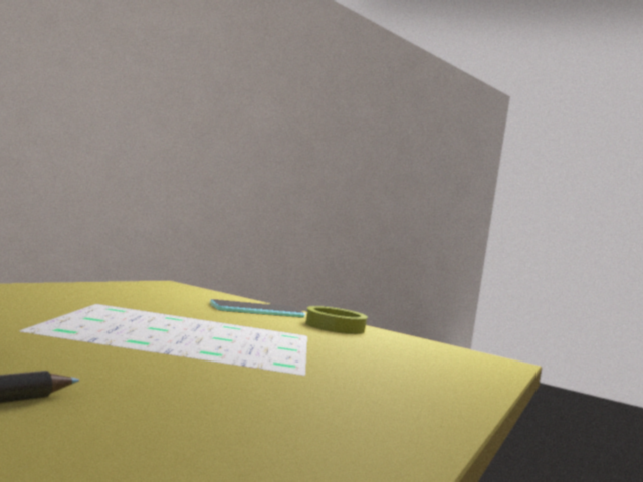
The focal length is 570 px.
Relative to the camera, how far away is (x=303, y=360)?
64.0 centimetres

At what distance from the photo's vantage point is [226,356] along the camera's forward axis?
60.3 cm

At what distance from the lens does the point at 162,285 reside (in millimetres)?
1076

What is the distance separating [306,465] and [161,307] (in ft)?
1.75

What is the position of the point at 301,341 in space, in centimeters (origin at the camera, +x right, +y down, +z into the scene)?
(-2.6, 13.2, 74.6)

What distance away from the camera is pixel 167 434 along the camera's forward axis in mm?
372

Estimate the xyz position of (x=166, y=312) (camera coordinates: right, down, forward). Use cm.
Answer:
(-22.1, 10.2, 80.4)

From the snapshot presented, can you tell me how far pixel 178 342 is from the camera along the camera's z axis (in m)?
0.63

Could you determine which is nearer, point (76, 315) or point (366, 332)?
point (76, 315)

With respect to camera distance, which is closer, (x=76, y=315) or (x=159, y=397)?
(x=159, y=397)

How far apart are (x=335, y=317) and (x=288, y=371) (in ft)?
0.90

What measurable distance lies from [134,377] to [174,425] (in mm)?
111

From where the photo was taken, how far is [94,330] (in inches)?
24.69

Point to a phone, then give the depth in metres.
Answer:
[256,308], 0.916 metres

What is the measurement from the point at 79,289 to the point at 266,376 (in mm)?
471

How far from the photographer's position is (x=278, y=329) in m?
0.81

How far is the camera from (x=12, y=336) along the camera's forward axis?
54.9cm
